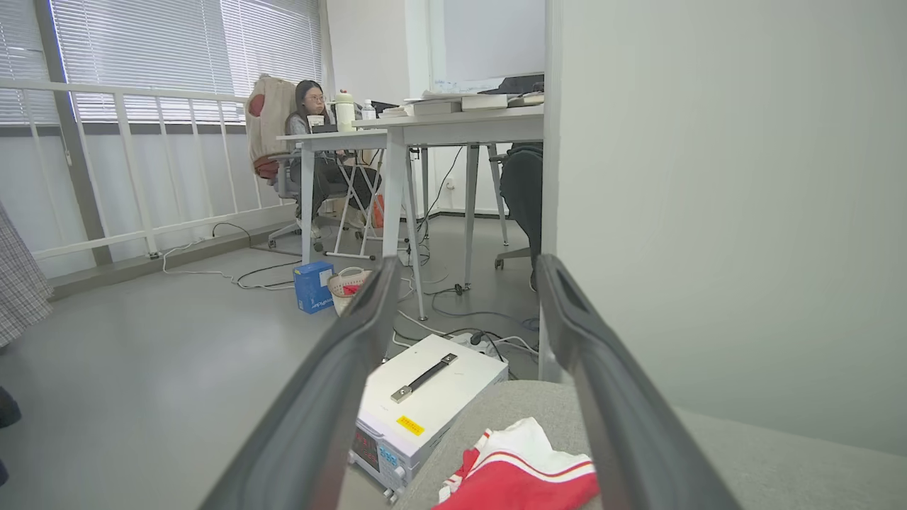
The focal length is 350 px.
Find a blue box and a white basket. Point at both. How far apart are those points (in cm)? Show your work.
Blue box: at (313, 273), depth ~ 150.5 cm
White basket: at (341, 278), depth ~ 150.8 cm
Difference in the image plane ~ 12.6 cm
Depth difference = 150.8 - 150.5 = 0.3 cm
Total distance = sqrt(difference in the image plane**2 + depth difference**2) = sqrt(12.6**2 + 0.3**2) = 12.6 cm
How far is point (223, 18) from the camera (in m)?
2.29
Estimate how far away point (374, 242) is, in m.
2.62
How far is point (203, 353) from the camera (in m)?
1.29
